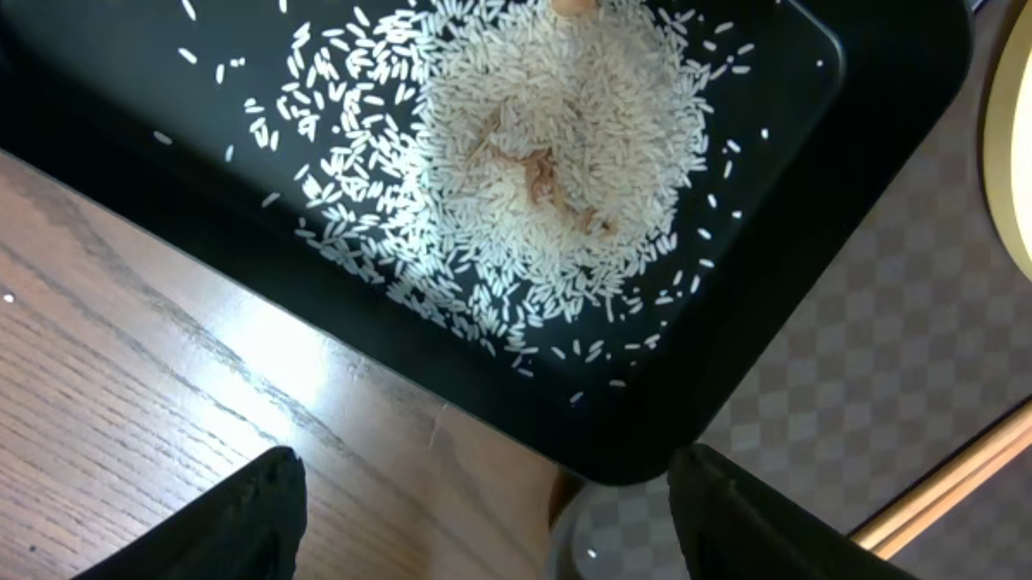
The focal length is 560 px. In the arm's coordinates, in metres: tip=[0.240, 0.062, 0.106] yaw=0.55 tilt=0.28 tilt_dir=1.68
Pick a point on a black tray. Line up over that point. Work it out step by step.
Black tray: at (891, 14)
Spot straight below the gripper: (443, 305)
Offset right in the image ≈ 0.144 m
Offset up in the image ≈ 0.101 m
Image right, in the arm's axes = (cos(yaw), sin(yaw)) = (cos(0.55), sin(0.55)) = (0.853, 0.523)
Image up, in the arm's axes = (-sin(yaw), cos(yaw)) = (-0.523, 0.853)
Move = offset right × image right + offset up × image up = 0.144 × (0.853, 0.523) + 0.101 × (-0.523, 0.853) = (0.070, 0.161) m
Goal = tip + move = (0.240, 0.062) + (0.070, 0.161) = (0.310, 0.223) m
Distance to move = √(0.070² + 0.161²) = 0.176 m
Lined up to begin with (within 0.02 m)? 0.176 ≥ 0.02, so no
